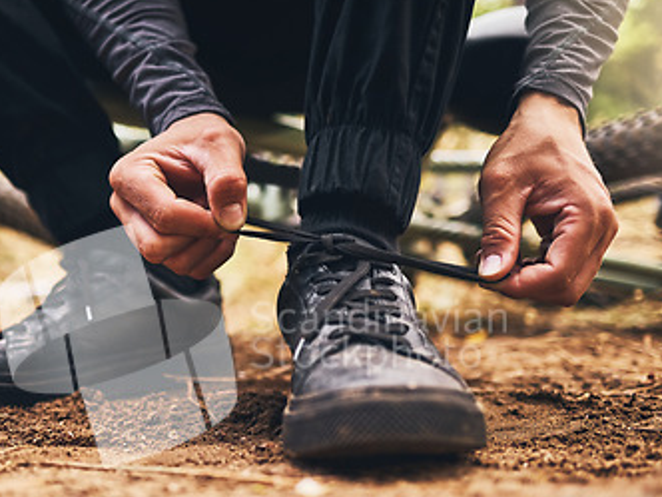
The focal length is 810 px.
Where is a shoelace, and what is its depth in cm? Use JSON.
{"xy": [355, 250], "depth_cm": 46.4}
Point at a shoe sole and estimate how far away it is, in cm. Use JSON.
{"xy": [381, 424], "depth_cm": 39.0}
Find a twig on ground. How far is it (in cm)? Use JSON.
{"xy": [176, 472], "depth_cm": 40.8}
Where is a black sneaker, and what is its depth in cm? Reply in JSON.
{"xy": [28, 338], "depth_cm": 57.8}
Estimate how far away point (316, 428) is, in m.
0.402
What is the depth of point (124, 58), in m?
0.508
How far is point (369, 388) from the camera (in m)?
0.398
